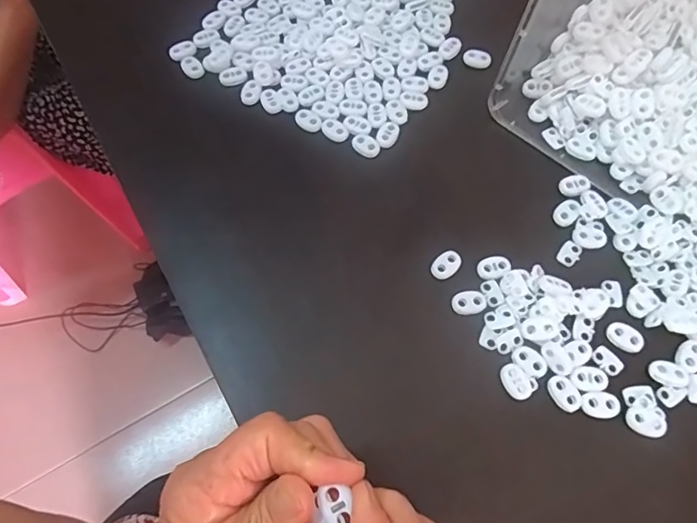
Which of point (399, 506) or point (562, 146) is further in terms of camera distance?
point (562, 146)

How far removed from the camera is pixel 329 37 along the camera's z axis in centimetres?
41.3

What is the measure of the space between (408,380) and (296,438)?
4.83 inches

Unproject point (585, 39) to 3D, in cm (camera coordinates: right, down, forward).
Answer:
(17.6, -16.5, 37.2)

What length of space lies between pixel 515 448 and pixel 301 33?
1.166ft

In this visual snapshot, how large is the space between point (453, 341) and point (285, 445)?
0.15m

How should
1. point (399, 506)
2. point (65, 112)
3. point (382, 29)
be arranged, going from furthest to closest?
point (65, 112) → point (382, 29) → point (399, 506)

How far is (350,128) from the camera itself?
390 mm

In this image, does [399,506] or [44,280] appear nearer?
[399,506]

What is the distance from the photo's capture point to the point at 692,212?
34.7 centimetres

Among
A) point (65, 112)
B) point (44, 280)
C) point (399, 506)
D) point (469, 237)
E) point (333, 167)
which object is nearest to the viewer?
point (399, 506)

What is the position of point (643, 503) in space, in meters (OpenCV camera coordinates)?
(0.169, 0.138, 0.288)

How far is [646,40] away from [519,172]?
5.06 inches

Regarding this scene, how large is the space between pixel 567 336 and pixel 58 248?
104.9cm

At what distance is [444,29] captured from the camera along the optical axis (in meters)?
0.43

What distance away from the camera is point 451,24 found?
1.427 ft

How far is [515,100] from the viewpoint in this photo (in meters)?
0.39

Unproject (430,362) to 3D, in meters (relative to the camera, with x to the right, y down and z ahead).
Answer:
(0.053, 0.065, 0.324)

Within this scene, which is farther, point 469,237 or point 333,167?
point 333,167

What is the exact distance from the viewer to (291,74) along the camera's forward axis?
1.350 ft

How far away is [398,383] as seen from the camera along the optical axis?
1.044 feet

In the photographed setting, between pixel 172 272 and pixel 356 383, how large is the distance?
0.15 metres

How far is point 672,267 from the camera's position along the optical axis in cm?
34.0
